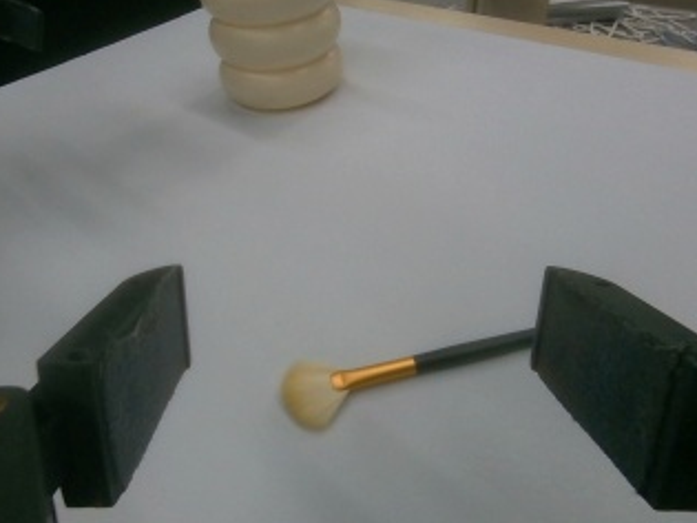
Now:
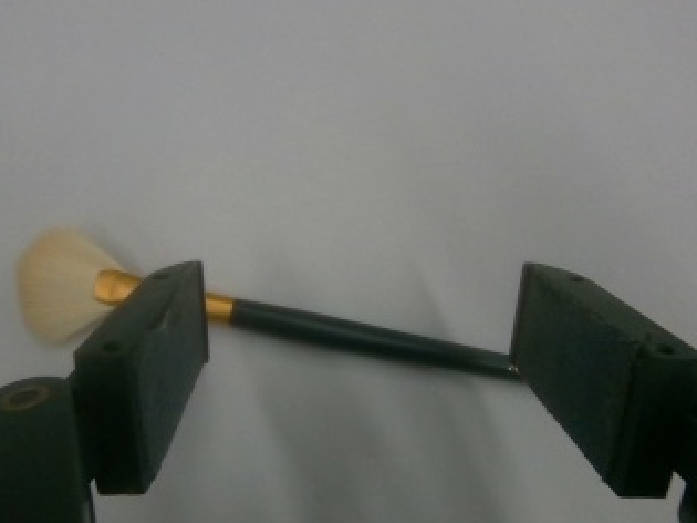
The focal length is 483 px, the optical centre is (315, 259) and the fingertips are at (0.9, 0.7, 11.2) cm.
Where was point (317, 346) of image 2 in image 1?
[472, 364]
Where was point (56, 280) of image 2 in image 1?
[306, 388]
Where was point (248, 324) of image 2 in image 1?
[428, 367]
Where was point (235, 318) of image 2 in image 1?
[418, 366]
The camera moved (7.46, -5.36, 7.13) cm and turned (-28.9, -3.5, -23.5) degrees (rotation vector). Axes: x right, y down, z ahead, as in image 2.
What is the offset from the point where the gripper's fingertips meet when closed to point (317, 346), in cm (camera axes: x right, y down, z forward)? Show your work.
Match in image 1: (472, 364)
Lens distortion: small
Corrected for the turn = (472, 364) rotated by (28.9, 3.5, 23.5) degrees = (497, 184)
Shift in x = 497 - 317 = 180 px
Pixels from centre = 497 - 315 = 182 px
Depth = (focal length * move right - pixels from centre * move ahead) / shift = (483 * 7.46 - 182 * 7.13) / 180 = (3603.18 - 1297.66) / 180 = 2305.52 / 180 = 12.8 cm
Right of the camera = (x - centre x) * depth / focal length = (317 - 315) * 12.8 / 483 = 0.1 cm
Down from the camera = (y - centre y) * depth / focal length = (346 - 259) * 12.8 / 483 = 2.3 cm
From the fingertips = (right, down, depth) - fingertips = (0.1, 2.3, 12.8) - (0.9, 0.7, 11.2) = (-0.8, 1.6, 1.6) cm
Would the fingertips close on that exact spot? no
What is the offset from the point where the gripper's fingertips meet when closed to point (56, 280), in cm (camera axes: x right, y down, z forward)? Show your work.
Match in image 1: (306, 388)
Lens distortion: small
Corrected for the turn = (306, 388) rotated by (28.9, 3.5, 23.5) degrees = (335, 138)
Shift in x = 335 - 56 = 279 px
Pixels from centre = 335 - 315 = 20 px
Depth = (focal length * move right - pixels from centre * move ahead) / shift = (483 * 7.46 - 20 * 7.13) / 279 = (3603.18 - 142.6) / 279 = 3460.58 / 279 = 12.4 cm
Right of the camera = (x - centre x) * depth / focal length = (56 - 315) * 12.4 / 483 = -6.6 cm
Down from the camera = (y - centre y) * depth / focal length = (280 - 259) * 12.4 / 483 = 0.5 cm
From the fingertips = (right, down, depth) - fingertips = (-6.6, 0.5, 12.4) - (0.9, 0.7, 11.2) = (-7.5, -0.2, 1.2) cm
Would the fingertips close on that exact spot? no
